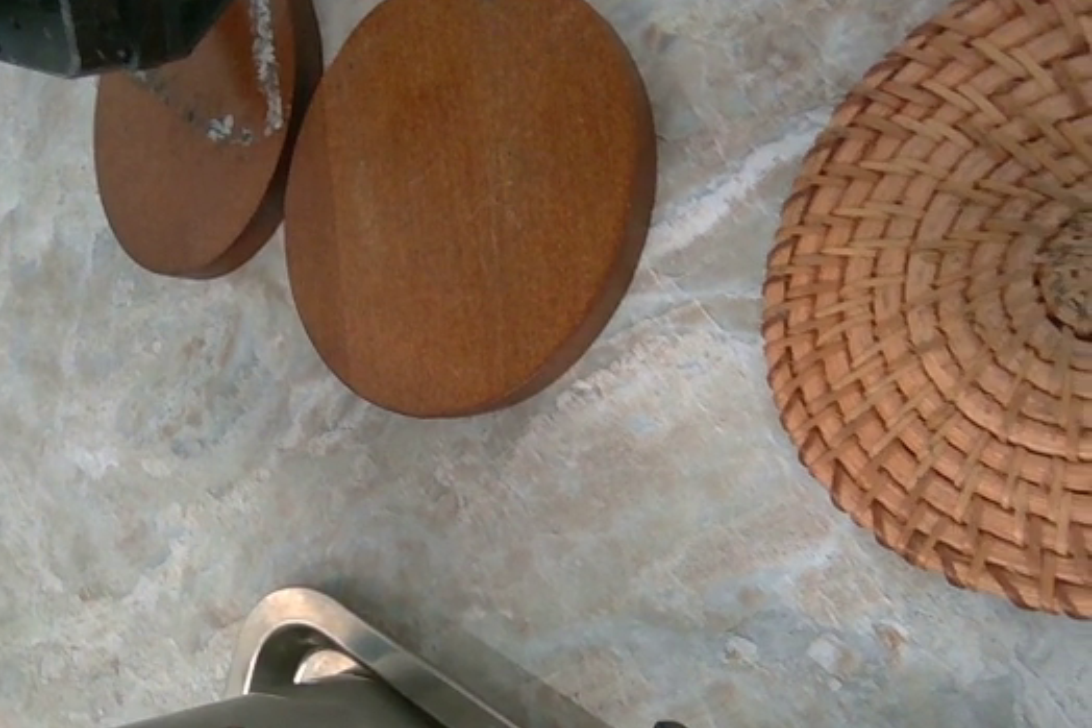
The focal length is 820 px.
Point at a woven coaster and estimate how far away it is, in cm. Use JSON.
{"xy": [947, 282], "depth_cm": 14.0}
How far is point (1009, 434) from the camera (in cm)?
13.5
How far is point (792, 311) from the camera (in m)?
0.155
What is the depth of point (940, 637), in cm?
14.8
